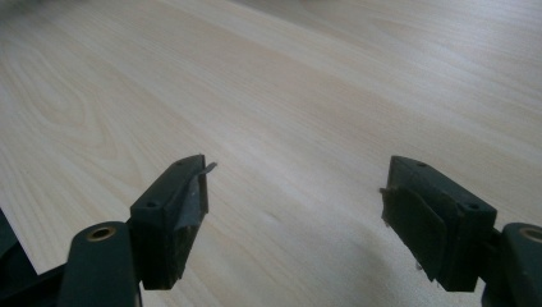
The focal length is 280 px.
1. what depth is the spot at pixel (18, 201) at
approximately 16.4 centimeters
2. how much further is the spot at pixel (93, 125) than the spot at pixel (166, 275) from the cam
approximately 12.1 centimeters
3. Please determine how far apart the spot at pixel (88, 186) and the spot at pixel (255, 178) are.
approximately 10.0 centimeters
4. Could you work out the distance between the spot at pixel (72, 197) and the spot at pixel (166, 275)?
approximately 12.9 centimeters
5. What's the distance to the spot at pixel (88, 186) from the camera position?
approximately 16.3 centimeters
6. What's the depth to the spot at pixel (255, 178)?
approximately 15.2 centimeters
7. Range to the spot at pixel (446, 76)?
approximately 17.2 centimeters
